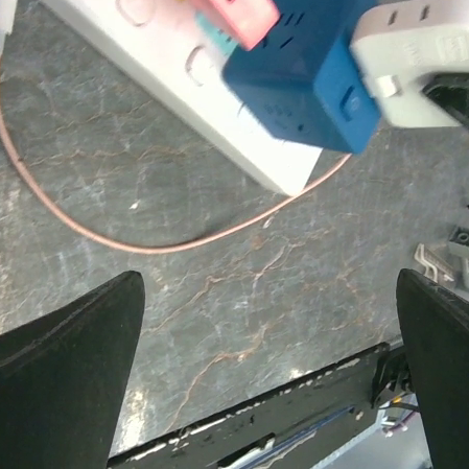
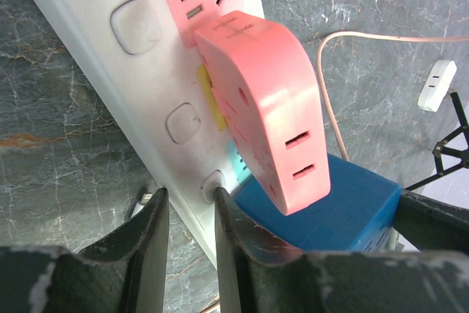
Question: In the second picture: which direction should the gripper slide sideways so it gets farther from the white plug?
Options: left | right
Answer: left

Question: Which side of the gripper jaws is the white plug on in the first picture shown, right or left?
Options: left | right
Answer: right

